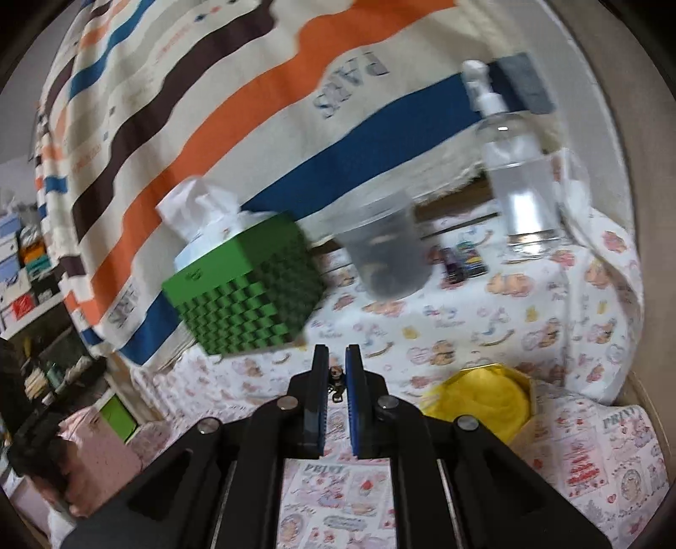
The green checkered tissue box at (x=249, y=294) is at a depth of 27.0cm.
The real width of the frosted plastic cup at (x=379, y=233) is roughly 7.6cm.
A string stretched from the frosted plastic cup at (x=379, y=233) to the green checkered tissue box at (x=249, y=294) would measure 15.0cm.
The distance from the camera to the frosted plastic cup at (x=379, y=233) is 24.5cm.
